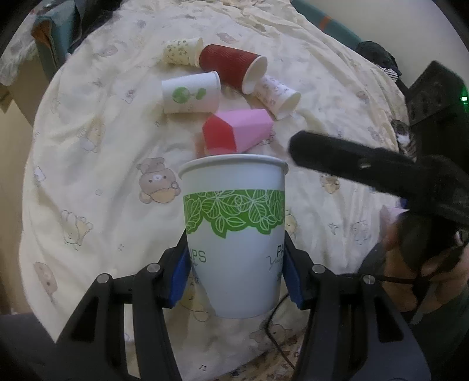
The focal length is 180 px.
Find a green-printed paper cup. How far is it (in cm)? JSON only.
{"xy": [233, 197], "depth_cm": 8.2}
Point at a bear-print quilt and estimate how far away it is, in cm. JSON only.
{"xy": [103, 199], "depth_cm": 17.8}
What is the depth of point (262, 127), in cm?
24.6
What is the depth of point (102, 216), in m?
0.169
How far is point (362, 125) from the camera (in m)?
0.412
